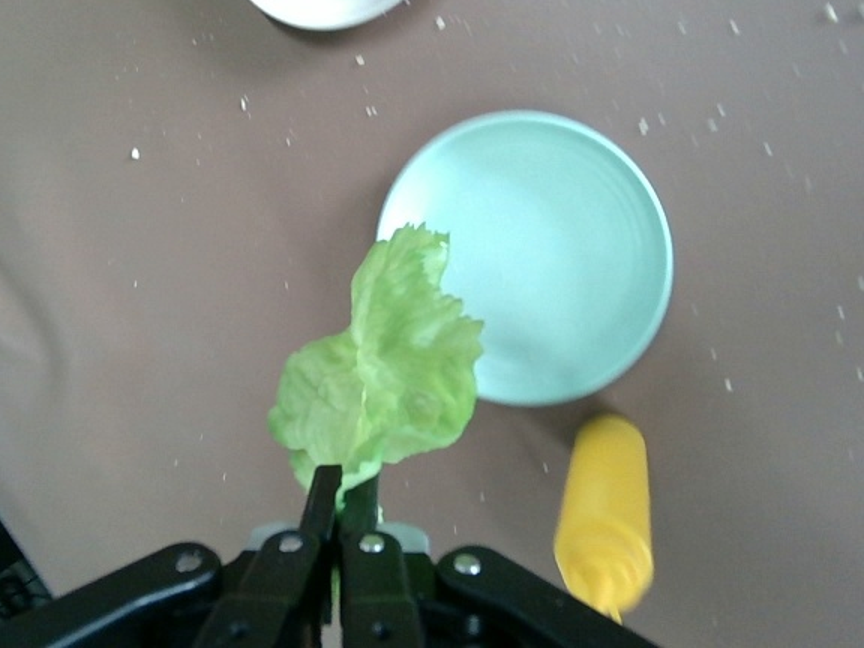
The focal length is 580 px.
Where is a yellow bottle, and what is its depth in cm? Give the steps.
Pixel: (605, 506)
Edges: (558, 519), (650, 519)
Span in pixels = 650 - 558 = 92 px
Real span ≈ 4.9 cm
Distance = focal length × real span / span in pixels = 580 × 4.9 / 92 = 30.9 cm
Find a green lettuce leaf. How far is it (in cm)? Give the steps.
Pixel: (380, 369)
Edges: (340, 335), (464, 427)
Span in pixels = √((464 - 340)² + (427 - 335)²) = 154 px
Real span ≈ 4.3 cm
Distance = focal length × real span / span in pixels = 580 × 4.3 / 154 = 16.2 cm
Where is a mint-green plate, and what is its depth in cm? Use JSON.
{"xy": [548, 258], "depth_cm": 40.3}
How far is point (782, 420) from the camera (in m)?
0.374
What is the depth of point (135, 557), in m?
0.654
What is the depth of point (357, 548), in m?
0.116
